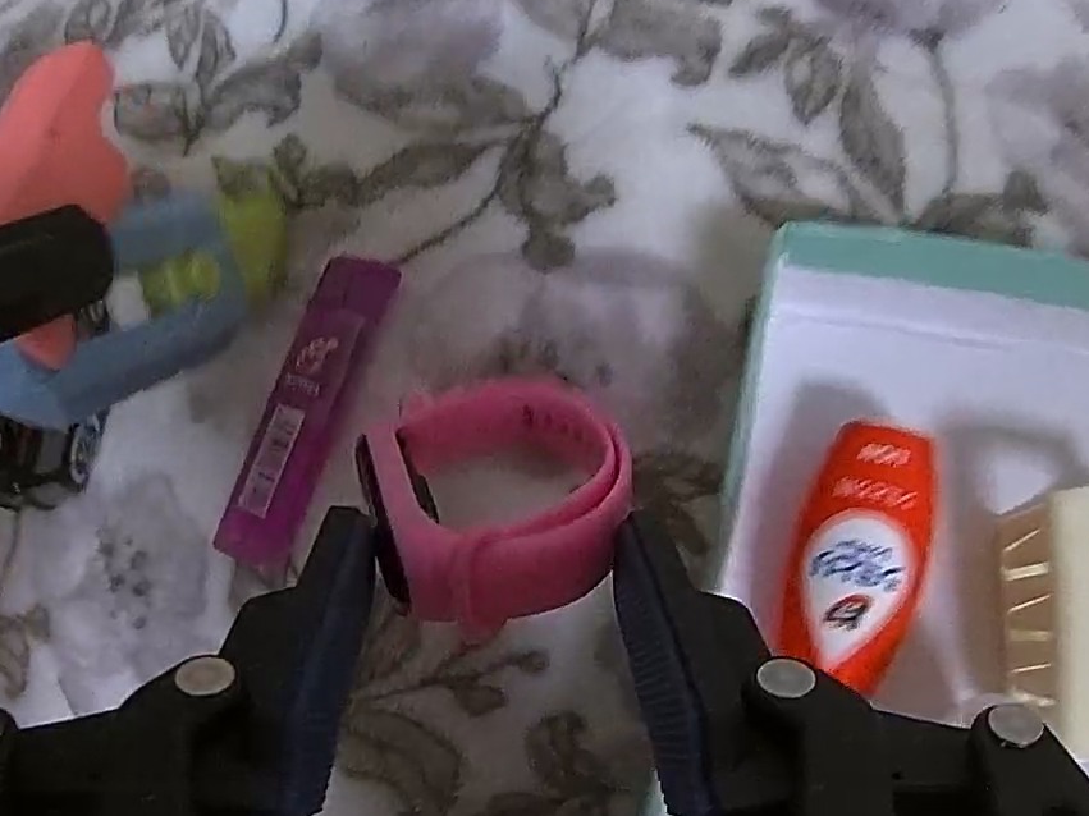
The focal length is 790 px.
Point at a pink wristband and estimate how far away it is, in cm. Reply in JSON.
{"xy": [474, 578], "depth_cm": 11.7}
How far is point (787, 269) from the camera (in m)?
0.158
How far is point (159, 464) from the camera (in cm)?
19.9
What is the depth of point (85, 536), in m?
0.195
